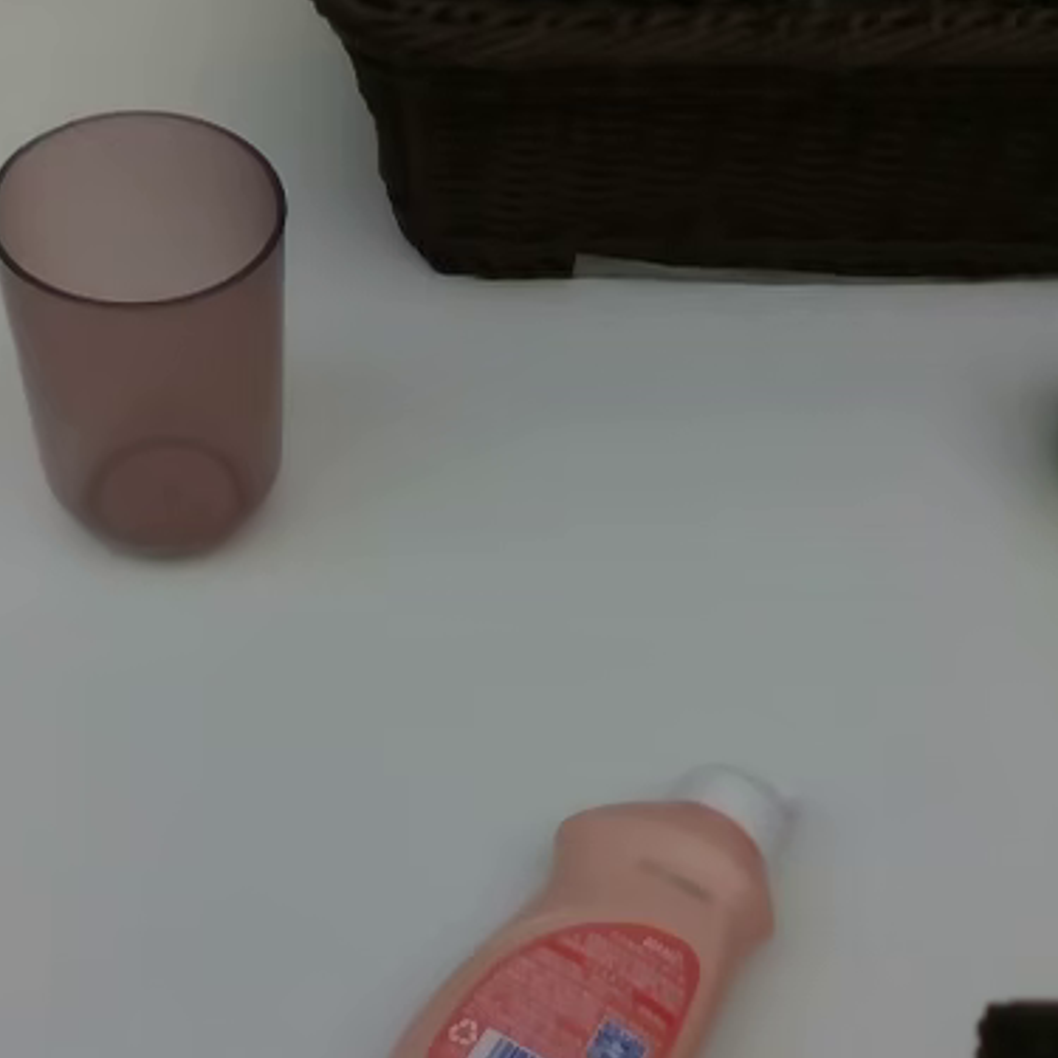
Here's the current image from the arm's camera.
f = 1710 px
the translucent mauve cup longest dimension (m) = 0.111
breadth of the translucent mauve cup (m) = 0.063
camera range to the translucent mauve cup (m) = 0.437
